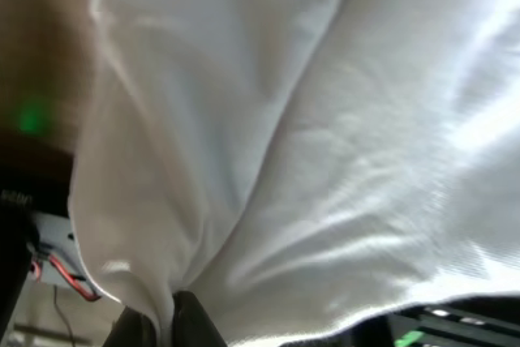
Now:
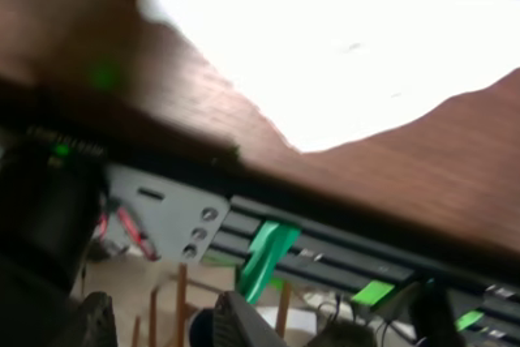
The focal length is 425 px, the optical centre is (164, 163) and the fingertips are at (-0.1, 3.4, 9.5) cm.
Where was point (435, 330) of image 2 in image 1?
out of view
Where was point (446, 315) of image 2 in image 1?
[387, 337]
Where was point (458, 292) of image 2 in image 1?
[396, 317]
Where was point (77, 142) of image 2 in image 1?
[0, 192]
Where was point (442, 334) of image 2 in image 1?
out of view
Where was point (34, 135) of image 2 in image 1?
out of view
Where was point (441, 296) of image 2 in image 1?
[381, 322]
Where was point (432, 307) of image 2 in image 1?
[373, 334]
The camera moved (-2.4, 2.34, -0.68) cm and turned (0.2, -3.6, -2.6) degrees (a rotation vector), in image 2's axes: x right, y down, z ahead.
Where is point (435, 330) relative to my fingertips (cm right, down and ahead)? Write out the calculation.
Match in image 1: out of view, so can't triangulate
Estimated depth ≈ 24.8 cm
Right of the camera ≈ 16.1 cm
Down from the camera ≈ 9.9 cm
Offset = (right, down, depth) − fingertips = (16.1, 9.9, 24.8) − (-0.1, 3.4, 9.5) = (16.2, 6.5, 15.3) cm
If I closed now, would that point be between the fingertips? no
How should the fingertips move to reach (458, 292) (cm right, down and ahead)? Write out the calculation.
Match in image 1: (396, 317)
Lens distortion: small
With the camera's turn undone = (396, 317) rotated by (-0.2, 3.6, 2.6) degrees = (425, 336)
Disparity in y = 336 − 292 = 44 px
Pixels from centre = 336 − 163 = 173 px
Depth = (focal length × move down − pixels from centre × move ahead) / disparity = (425 × 2.34 − 173 × (-0.68)) / 44 = (994.5 − (-117.64)) / 44 = 1112.14 / 44 = 25.3 cm
Right of the camera ≈ 17.8 cm
Down from the camera ≈ 7.8 cm
Offset = (right, down, depth) − fingertips = (17.8, 7.8, 25.3) − (-0.1, 3.4, 9.5) = (17.9, 4.4, 15.8) cm
If I closed now, would that point be between the fingertips? no
